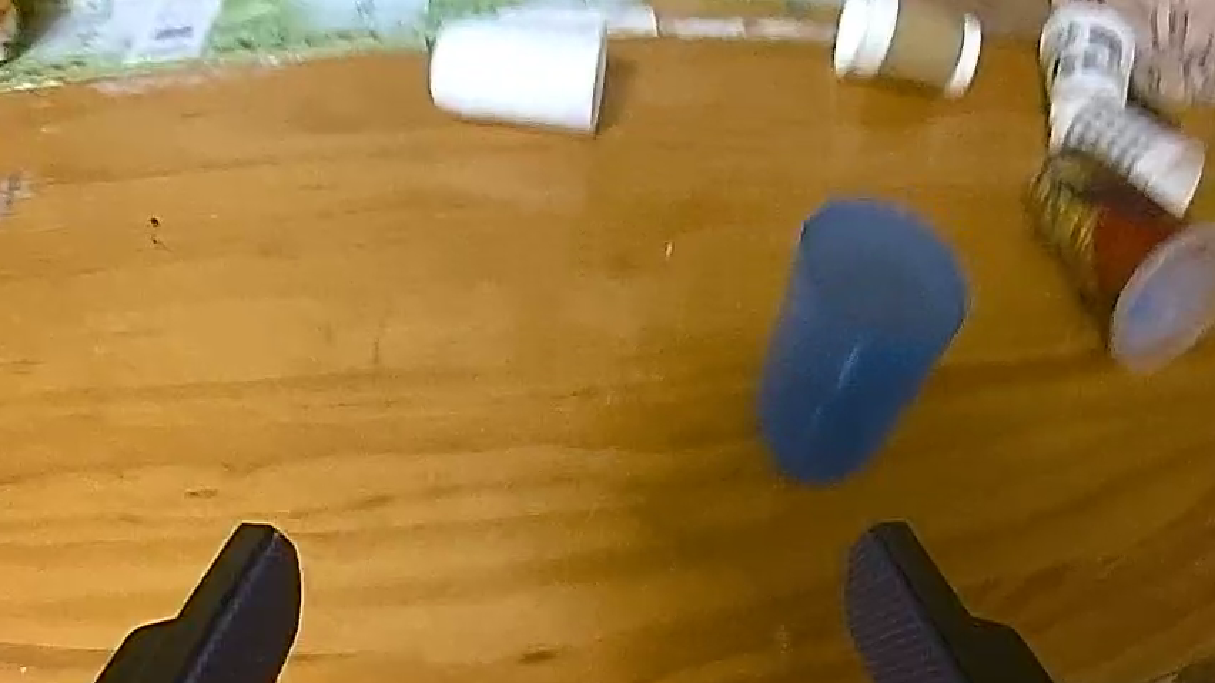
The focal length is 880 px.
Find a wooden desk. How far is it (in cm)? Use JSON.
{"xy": [133, 381], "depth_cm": 35.9}
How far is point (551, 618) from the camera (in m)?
0.301
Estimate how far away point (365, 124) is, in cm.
48.2
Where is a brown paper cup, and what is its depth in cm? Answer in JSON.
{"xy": [913, 46], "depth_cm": 49.5}
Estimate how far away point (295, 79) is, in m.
0.511
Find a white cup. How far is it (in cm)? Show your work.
Position in the image: (519, 73)
Opposite edges: (429, 66), (606, 72)
Size in the image = √((606 - 429)² + (72 - 66)²) = 177 px
True size ≈ 9.4 cm
Depth = focal length · true size / size in the image = 880 · 9.4 / 177 = 46.7 cm
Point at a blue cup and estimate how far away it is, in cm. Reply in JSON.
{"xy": [854, 342], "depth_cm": 27.0}
